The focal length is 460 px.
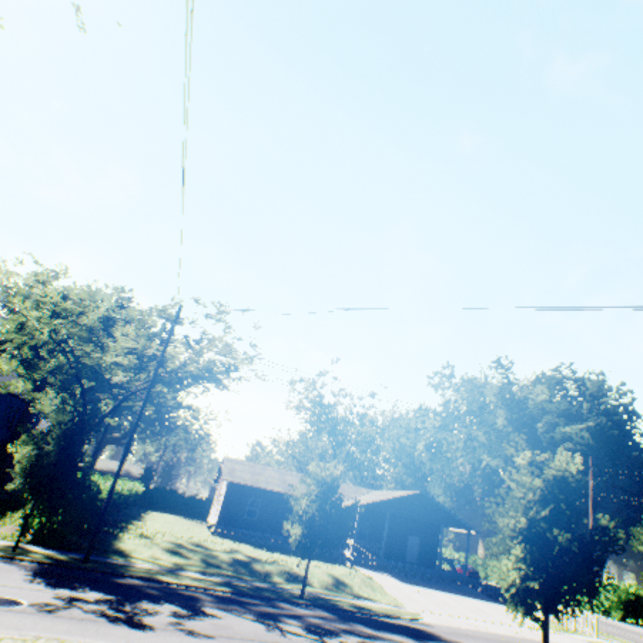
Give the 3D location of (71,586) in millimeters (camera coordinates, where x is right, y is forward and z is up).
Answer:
(-8189, 15565, -8868)

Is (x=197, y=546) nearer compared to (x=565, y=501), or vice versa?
(x=565, y=501)

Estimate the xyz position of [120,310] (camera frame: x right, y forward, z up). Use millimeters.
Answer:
(-31726, 75856, 1492)

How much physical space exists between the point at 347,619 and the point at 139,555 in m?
11.9

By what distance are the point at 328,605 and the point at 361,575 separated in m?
10.3

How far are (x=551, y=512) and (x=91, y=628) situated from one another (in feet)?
42.1

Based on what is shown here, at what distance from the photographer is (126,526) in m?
29.6

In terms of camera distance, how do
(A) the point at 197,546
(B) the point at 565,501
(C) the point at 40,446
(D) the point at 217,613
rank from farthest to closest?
1. (A) the point at 197,546
2. (C) the point at 40,446
3. (D) the point at 217,613
4. (B) the point at 565,501

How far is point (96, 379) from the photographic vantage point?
78.9 metres

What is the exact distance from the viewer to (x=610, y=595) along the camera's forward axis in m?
42.0

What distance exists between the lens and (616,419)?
6982 cm

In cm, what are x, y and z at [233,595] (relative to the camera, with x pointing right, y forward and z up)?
(-363, 1920, -1160)

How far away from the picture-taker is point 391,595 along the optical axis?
89.0 feet

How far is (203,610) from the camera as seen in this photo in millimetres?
15569

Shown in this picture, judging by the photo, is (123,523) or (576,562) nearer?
(576,562)

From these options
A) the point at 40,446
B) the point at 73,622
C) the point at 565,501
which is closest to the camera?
the point at 73,622

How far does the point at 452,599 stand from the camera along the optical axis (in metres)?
29.1

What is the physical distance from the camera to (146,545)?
84.8ft

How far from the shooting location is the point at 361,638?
1580cm

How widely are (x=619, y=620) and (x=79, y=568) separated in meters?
48.1

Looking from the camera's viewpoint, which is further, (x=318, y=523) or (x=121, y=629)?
(x=318, y=523)

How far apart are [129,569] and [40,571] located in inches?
147

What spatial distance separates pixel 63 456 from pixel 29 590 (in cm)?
631
